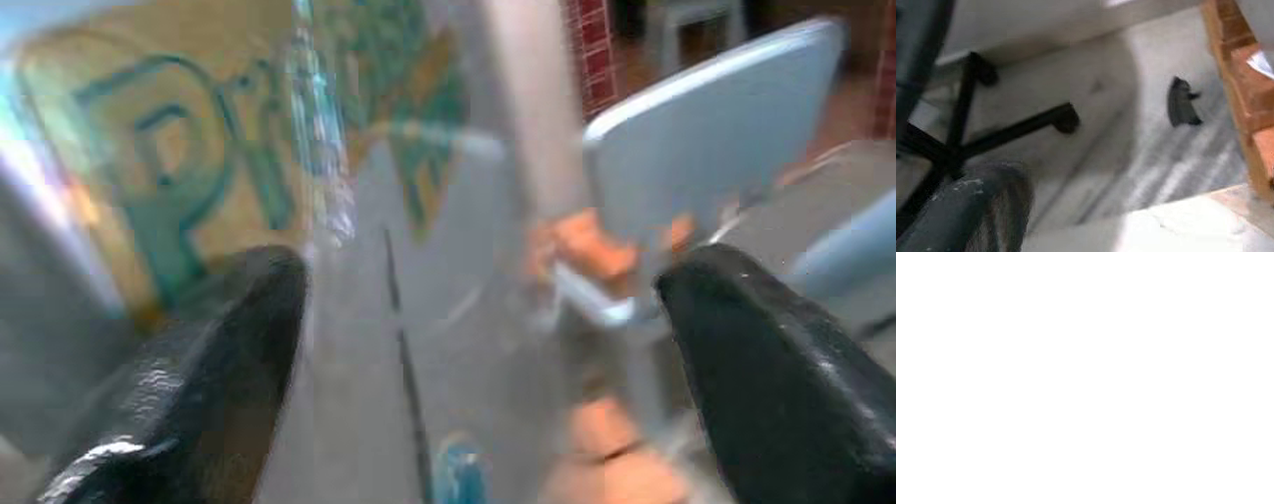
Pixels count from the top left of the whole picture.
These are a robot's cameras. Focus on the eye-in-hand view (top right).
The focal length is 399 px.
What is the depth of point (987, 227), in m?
0.072
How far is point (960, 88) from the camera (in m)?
0.963
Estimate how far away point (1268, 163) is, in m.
0.710
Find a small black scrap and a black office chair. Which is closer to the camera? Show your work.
Small black scrap: at (1183, 102), depth ≈ 89.3 cm
Black office chair: at (907, 74), depth ≈ 46.9 cm
Compare the depths: 46.9 < 89.3
Answer: black office chair
